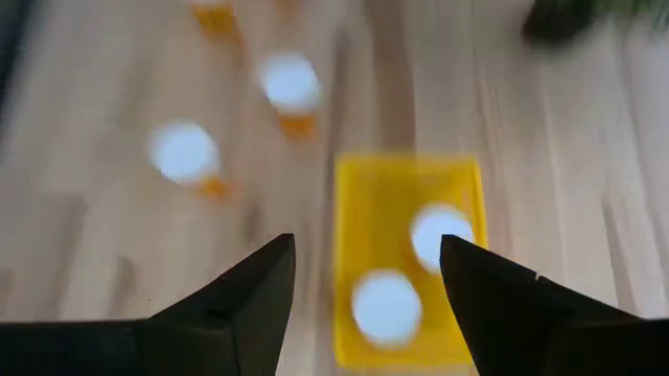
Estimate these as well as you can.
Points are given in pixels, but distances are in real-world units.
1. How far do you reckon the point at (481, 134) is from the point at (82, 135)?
39.8 cm
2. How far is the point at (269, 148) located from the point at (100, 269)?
18.4 cm
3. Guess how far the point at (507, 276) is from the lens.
7.5 cm
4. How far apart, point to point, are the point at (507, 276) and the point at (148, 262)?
31.0 cm
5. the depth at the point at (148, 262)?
30.0 cm
